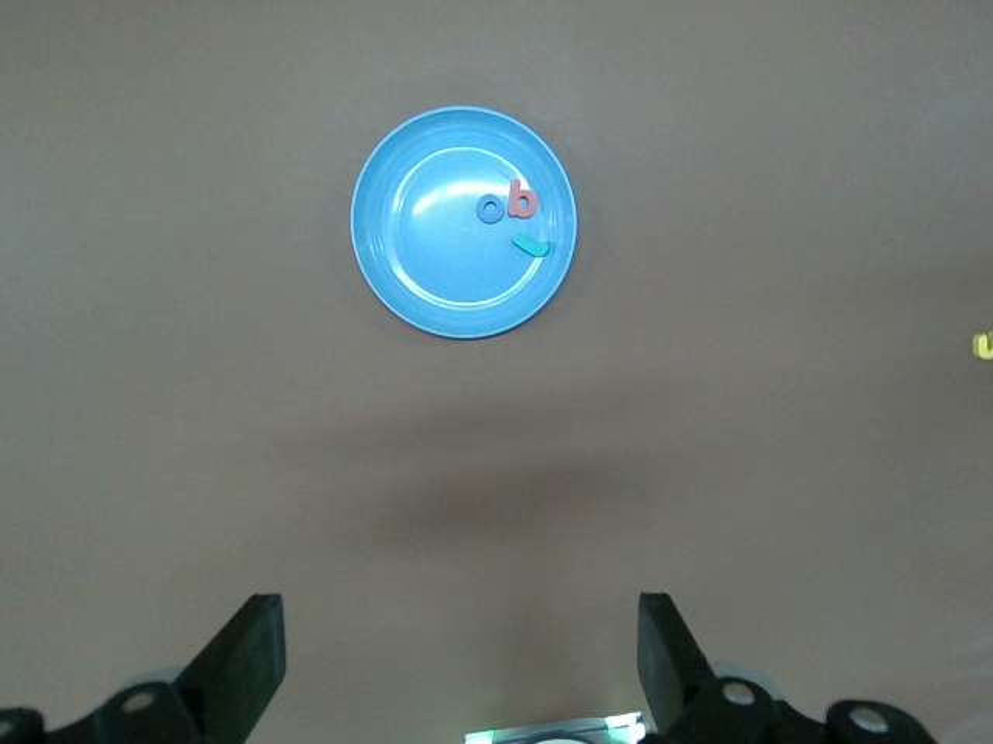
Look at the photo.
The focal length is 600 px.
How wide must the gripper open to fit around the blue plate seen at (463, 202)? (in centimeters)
19.8 cm
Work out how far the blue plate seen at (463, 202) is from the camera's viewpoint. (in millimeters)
542 mm
